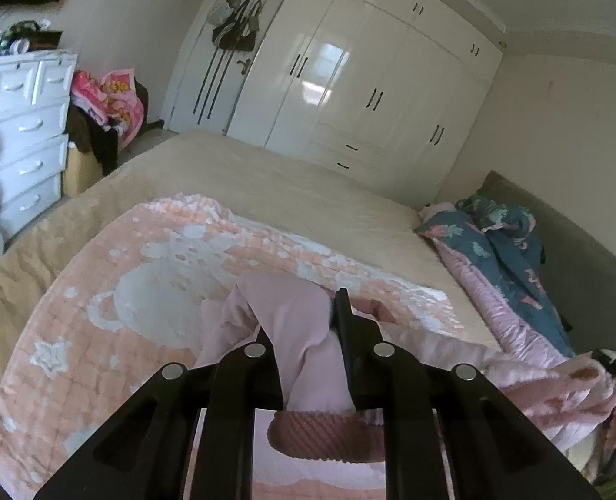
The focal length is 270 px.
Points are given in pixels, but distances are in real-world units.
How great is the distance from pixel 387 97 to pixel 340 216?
1872mm

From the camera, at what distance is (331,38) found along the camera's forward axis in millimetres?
1899

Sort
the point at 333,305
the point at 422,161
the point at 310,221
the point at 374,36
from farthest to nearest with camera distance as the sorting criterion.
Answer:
the point at 422,161
the point at 374,36
the point at 310,221
the point at 333,305

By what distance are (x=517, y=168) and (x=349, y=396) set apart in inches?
103.61

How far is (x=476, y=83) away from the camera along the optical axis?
2133mm

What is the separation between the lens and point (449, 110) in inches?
91.01

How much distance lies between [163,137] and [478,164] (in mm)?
3436

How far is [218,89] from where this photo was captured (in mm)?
2518

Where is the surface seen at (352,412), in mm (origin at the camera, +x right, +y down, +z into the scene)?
(14, 52, 73)

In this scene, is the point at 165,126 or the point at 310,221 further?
the point at 165,126

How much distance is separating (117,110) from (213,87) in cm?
150.3

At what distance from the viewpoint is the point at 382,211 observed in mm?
1488

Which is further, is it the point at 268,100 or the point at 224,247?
the point at 268,100

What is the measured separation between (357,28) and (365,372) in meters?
2.79

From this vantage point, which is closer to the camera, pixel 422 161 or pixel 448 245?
pixel 448 245

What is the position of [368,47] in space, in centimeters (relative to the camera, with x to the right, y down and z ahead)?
(55.9, -191.0, 195.6)

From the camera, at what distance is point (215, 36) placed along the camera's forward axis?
2.12 m

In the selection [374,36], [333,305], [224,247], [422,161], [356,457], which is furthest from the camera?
[422,161]

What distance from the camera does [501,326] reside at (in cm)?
77.1

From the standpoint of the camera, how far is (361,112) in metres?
2.33

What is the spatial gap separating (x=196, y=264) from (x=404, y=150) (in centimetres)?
260.6

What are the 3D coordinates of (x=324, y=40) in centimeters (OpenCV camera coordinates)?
(13.8, -192.6, 190.8)

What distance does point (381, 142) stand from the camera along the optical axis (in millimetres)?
2492
